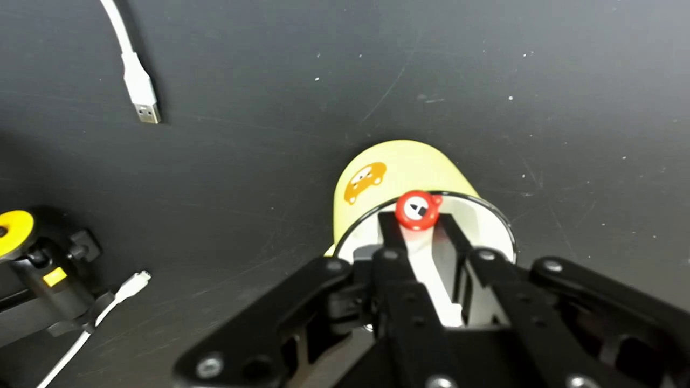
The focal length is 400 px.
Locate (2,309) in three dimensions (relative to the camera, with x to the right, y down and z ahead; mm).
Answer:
(-221, 73, 254)

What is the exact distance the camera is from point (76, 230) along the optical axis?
10.91 inches

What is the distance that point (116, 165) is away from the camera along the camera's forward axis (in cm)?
25.4

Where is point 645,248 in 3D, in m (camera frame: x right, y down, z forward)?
(0.241, 0.042, 0.320)

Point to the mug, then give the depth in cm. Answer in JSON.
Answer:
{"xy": [405, 165], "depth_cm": 21.6}

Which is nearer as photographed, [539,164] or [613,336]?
[613,336]

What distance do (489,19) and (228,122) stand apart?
0.16 m

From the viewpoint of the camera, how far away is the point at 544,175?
279mm

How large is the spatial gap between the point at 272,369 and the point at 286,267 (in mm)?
225

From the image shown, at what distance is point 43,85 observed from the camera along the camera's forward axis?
22.5 centimetres

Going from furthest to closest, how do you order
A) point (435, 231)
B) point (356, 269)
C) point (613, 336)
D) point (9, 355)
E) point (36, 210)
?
point (9, 355) > point (36, 210) > point (435, 231) > point (356, 269) > point (613, 336)

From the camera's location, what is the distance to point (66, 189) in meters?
0.26

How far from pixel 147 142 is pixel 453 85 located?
0.19 meters

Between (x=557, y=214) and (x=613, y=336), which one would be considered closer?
(x=613, y=336)

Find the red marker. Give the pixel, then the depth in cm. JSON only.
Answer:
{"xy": [417, 208], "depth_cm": 16.4}

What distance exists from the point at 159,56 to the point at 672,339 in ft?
0.81

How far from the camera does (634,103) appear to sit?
0.26m

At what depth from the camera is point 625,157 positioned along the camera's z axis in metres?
0.28

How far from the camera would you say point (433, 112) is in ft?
0.82
